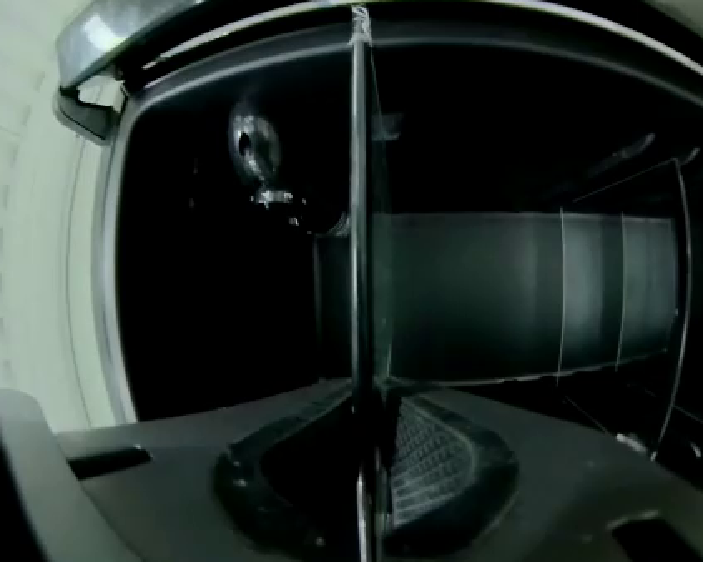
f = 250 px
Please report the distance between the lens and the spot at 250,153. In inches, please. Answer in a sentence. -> In camera coordinates, the spot at 250,153 has a depth of 5.4 in.
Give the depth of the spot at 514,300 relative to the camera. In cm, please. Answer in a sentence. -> The spot at 514,300 lies at roughly 33.6 cm from the camera.
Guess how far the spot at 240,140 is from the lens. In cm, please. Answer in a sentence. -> The spot at 240,140 appears at a camera distance of 13.1 cm.
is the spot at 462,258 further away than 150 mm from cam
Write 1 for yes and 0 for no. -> 1
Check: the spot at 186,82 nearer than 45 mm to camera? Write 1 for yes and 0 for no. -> 0
